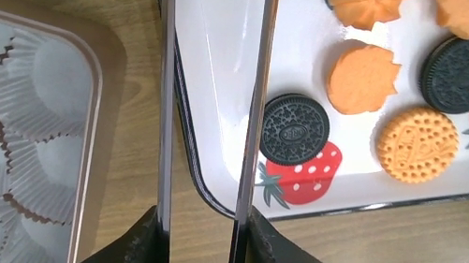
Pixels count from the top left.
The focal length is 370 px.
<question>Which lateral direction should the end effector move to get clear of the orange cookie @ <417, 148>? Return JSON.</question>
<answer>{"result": "left"}</answer>
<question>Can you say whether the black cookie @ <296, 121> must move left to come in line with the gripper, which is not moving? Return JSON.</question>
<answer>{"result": true}</answer>
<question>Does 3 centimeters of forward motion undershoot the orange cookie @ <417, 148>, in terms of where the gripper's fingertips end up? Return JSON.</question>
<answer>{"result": true}</answer>
